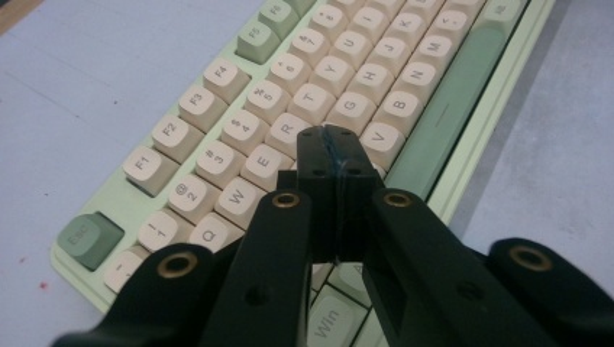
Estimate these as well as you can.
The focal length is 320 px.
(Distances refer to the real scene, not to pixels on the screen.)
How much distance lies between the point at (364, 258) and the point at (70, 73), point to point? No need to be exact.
268 millimetres
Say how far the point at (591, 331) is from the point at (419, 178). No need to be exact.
79 millimetres
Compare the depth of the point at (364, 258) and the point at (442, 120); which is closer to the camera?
The point at (364, 258)
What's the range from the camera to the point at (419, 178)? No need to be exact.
124 millimetres
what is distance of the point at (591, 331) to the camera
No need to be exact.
48 millimetres
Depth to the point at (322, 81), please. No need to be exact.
150 millimetres
